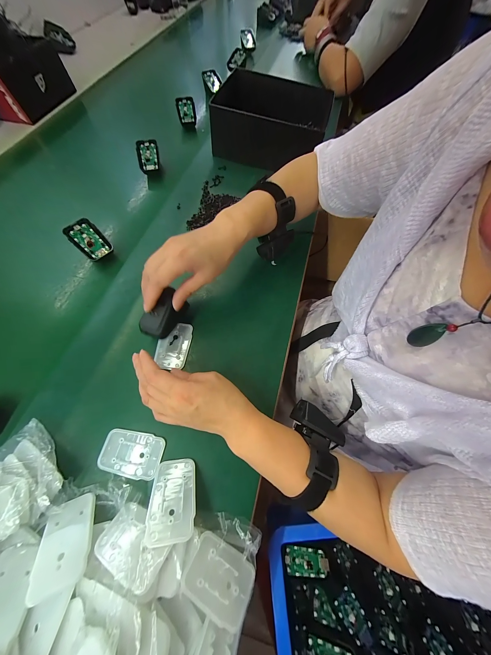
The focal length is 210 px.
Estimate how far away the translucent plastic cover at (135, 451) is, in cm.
24.4
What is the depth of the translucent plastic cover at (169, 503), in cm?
21.8
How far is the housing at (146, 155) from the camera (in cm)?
44.3
